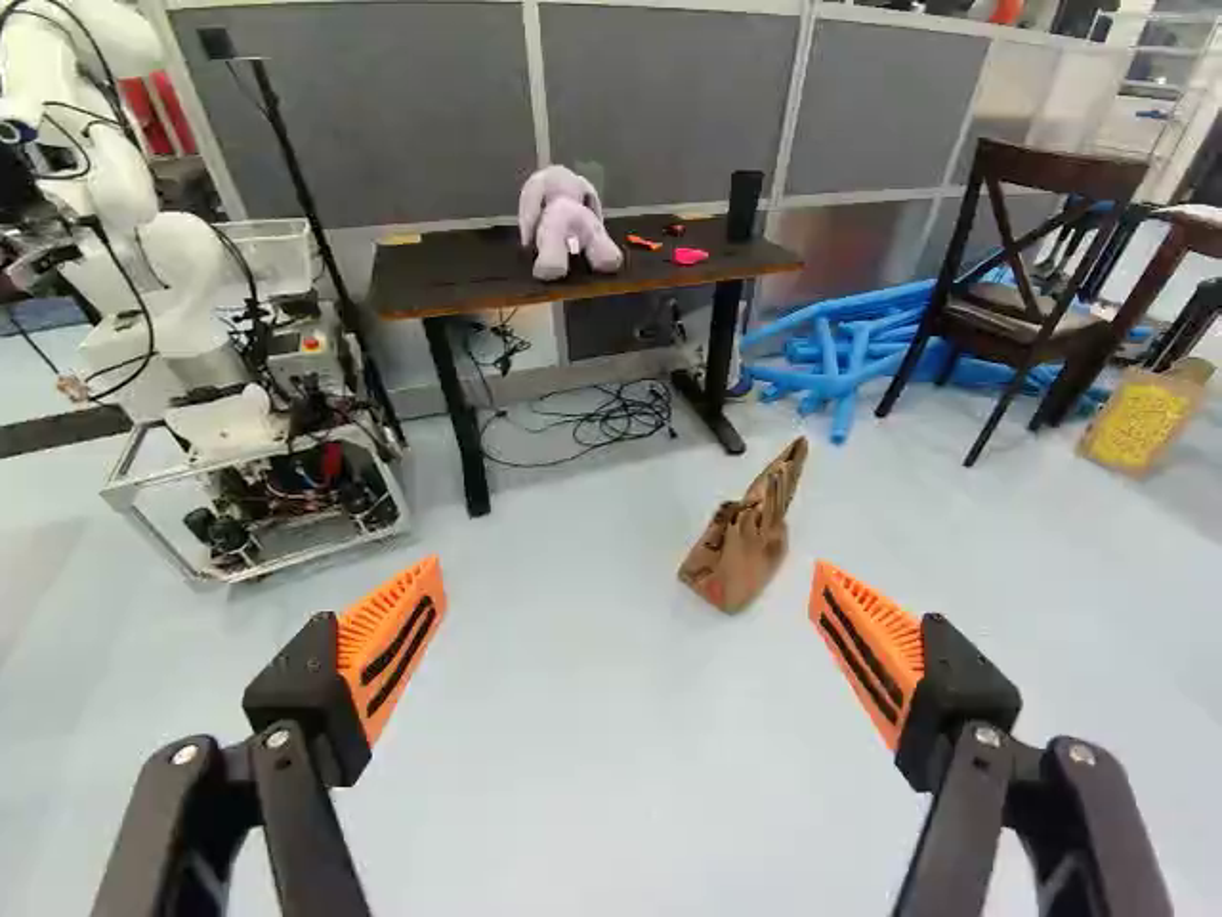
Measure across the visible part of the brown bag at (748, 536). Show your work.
True size ≈ 44.9 cm
Opposite edges: (708, 599), (807, 447)
Size in pixels = √((807 − 708)² + (599 − 447)²) = 181 px
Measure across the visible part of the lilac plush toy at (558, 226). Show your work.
True size ≈ 21.4 cm
Opposite edges: (521, 241), (600, 211)
Size in pixels = √((600 − 521)² + (241 − 211)²) = 85 px
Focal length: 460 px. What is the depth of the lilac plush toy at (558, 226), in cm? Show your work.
Depth = focal length × true size ÷ size in pixels = 460 × 21.4 ÷ 85 = 115.8 cm
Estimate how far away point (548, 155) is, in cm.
134.6
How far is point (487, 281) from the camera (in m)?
1.075
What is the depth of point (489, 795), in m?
0.840
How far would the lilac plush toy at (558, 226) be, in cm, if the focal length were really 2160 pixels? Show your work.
Depth = focal length × true size ÷ size in pixels = 2160 × 21.4 ÷ 85 = 543.8 cm
